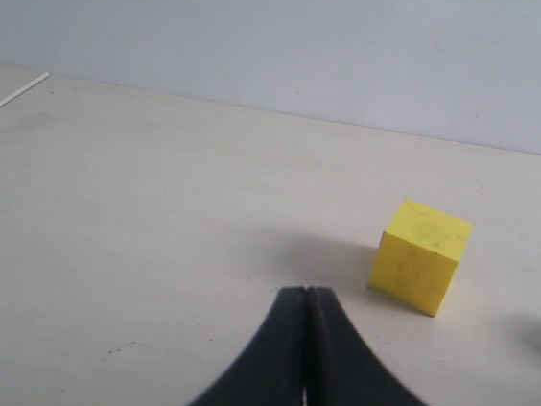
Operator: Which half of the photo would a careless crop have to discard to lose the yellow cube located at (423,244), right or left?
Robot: Right.
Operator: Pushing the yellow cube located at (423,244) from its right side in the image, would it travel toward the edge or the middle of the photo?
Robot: The middle.
